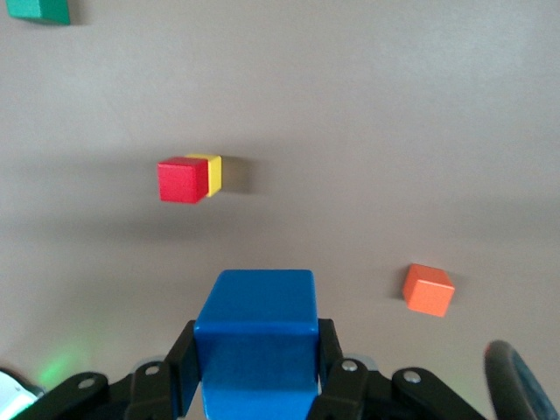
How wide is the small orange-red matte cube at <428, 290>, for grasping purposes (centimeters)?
6.6 cm
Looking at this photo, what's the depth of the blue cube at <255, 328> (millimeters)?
129 mm
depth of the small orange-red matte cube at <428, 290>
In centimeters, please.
46.1 cm
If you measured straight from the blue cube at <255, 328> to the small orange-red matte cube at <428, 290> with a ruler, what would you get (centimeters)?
39.7 cm
